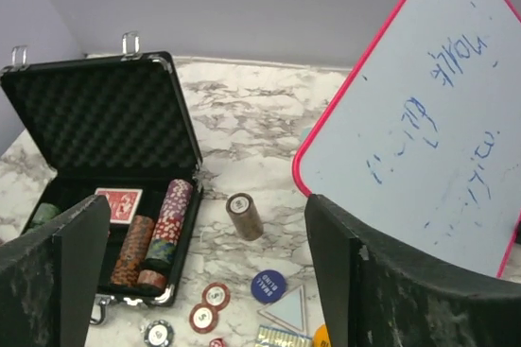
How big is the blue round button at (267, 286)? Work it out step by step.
True span ≈ 4.8 cm
Opposite edges: (251, 286), (286, 286)
Span in the image = 286 - 251 = 35 px
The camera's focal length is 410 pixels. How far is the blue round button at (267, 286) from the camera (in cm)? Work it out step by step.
Depth = focal length × true span / span in the image = 410 × 4.8 / 35 = 56.2 cm
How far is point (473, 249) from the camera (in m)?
0.460
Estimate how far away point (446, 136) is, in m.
0.463
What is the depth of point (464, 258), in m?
0.451
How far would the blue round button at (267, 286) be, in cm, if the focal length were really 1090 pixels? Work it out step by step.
Depth = focal length × true span / span in the image = 1090 × 4.8 / 35 = 149.5 cm
